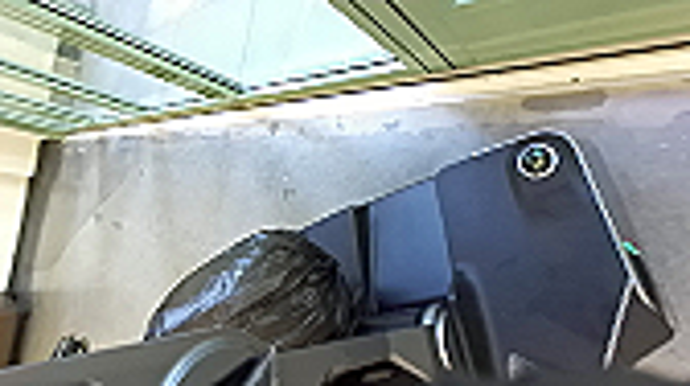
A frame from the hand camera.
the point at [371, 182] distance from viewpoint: 1.09 m
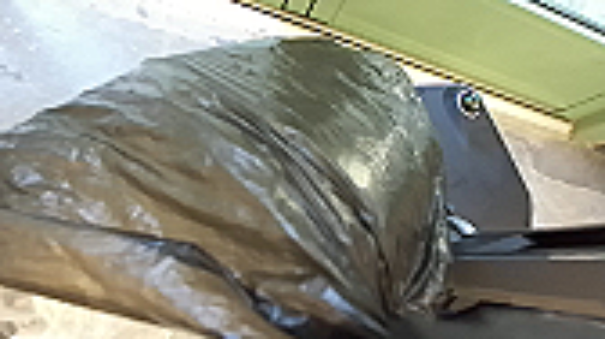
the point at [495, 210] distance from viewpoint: 0.57 m
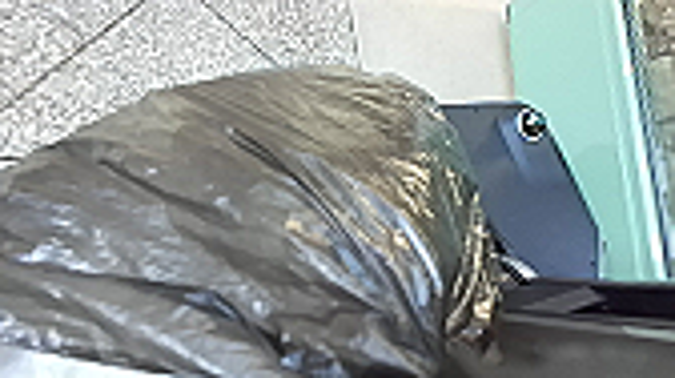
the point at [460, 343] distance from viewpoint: 0.14 m
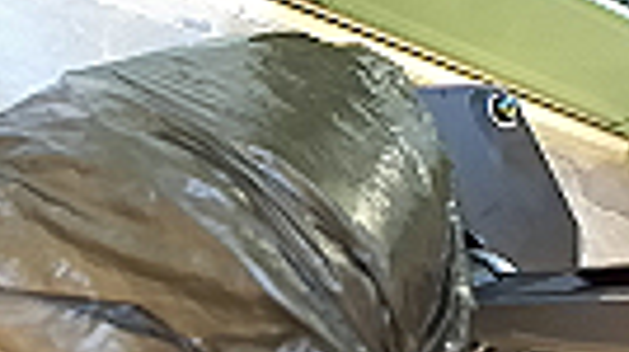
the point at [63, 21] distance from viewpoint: 0.76 m
